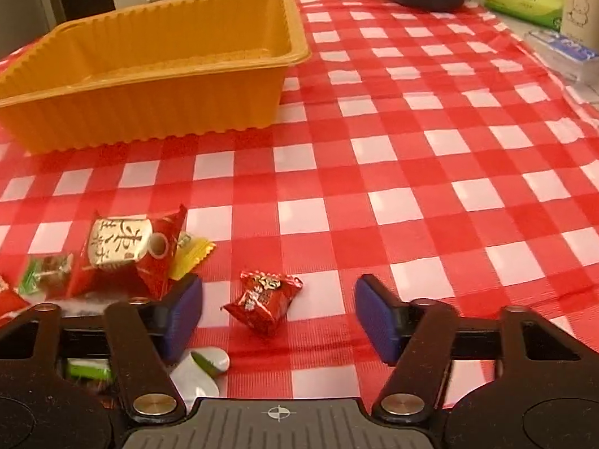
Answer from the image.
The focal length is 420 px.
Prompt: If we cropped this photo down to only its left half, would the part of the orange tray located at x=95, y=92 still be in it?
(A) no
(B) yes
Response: B

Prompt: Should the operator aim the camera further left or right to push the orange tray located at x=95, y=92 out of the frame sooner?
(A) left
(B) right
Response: B

